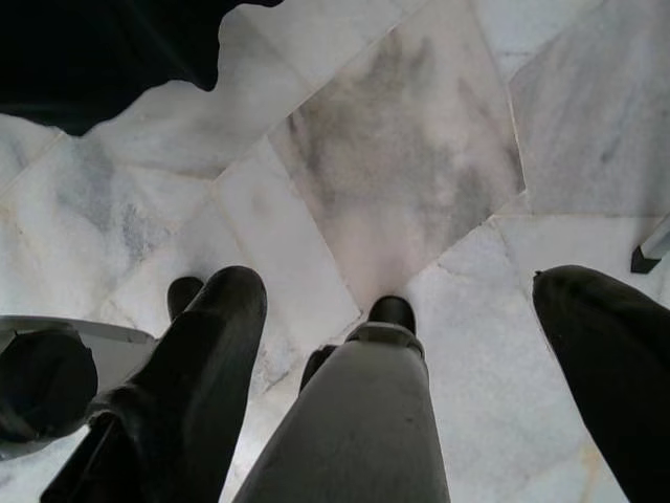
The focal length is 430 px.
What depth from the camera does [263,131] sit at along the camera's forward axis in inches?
25.78

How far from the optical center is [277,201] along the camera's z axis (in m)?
0.649

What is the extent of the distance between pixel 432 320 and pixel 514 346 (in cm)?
12.0

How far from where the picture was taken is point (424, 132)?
0.623 meters

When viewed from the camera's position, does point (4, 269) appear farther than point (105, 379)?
Yes

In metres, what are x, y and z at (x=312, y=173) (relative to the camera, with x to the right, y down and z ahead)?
(-0.035, -0.111, 0.643)

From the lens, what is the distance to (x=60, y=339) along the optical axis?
0.321m

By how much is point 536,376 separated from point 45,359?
0.583m

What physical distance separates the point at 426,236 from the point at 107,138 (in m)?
0.542

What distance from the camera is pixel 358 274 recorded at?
63.0 cm

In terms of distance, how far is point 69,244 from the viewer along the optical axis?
2.289 ft

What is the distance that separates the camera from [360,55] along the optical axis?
638 mm

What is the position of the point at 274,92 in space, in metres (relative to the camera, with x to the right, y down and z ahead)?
(-0.094, -0.239, 0.654)

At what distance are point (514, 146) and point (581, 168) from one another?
9.7 centimetres

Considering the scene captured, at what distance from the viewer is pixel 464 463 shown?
0.603 metres

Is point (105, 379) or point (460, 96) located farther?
point (460, 96)

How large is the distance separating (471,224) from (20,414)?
21.45 inches

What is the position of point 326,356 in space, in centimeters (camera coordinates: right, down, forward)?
(-0.6, 7.1, 26.9)

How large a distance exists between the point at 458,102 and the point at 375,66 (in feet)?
0.445

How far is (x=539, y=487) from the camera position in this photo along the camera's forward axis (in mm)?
589
